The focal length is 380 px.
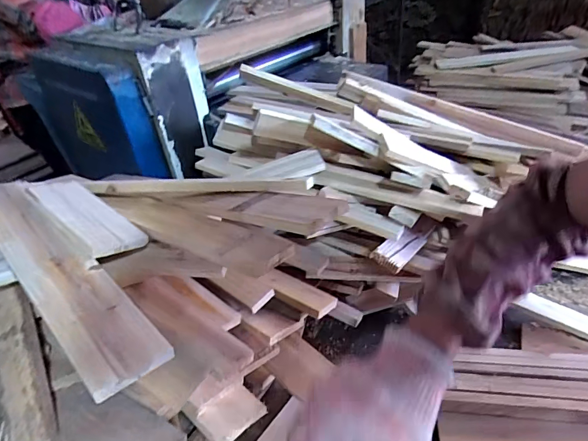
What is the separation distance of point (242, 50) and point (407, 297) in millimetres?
683

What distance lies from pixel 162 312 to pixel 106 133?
52.4cm

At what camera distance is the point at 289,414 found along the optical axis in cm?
54.1

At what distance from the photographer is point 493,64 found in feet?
4.238

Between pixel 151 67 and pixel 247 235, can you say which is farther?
pixel 151 67

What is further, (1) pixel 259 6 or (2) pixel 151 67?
(1) pixel 259 6

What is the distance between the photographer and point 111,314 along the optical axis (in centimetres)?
38.4

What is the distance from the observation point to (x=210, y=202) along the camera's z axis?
1.759ft

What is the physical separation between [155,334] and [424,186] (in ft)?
1.399

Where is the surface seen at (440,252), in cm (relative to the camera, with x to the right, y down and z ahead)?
(29.8, 6.5, 76.2)

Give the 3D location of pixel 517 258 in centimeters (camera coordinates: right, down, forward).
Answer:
(20.6, 3.5, 34.3)

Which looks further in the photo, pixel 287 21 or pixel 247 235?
pixel 287 21

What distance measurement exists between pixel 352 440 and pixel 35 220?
1.474 feet

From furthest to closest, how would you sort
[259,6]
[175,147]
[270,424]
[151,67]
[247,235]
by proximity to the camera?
[259,6] → [175,147] → [151,67] → [270,424] → [247,235]

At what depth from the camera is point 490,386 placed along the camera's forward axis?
53.3 centimetres

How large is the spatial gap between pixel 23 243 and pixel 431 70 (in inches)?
52.83

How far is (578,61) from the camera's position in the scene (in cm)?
124.3

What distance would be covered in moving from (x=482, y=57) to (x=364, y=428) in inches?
56.07

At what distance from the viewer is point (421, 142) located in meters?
0.707

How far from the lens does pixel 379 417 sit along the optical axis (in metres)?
0.281

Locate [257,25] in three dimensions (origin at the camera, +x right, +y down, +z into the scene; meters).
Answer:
(-0.084, -0.458, 0.902)

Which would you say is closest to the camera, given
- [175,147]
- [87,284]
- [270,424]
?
[87,284]

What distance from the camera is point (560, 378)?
52.9cm
